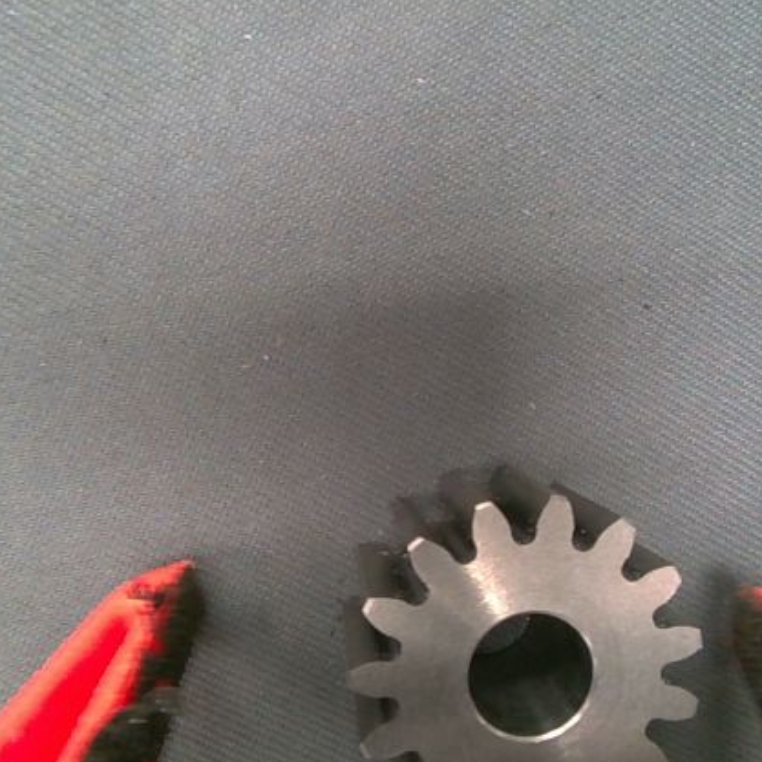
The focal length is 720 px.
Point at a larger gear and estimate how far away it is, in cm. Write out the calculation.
Location: (532, 739)
Opposite edges: (364, 662), (660, 671)
Apparent size = sqrt((660 - 364)^2 + (671 - 662)^2) = 296 px
Actual size: about 3.4 cm
Distance = focal length * actual size / apparent size = 720 * 3.4 / 296 = 8.3 cm
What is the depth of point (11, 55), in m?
0.09
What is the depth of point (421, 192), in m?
0.10
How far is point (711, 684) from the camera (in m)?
0.11
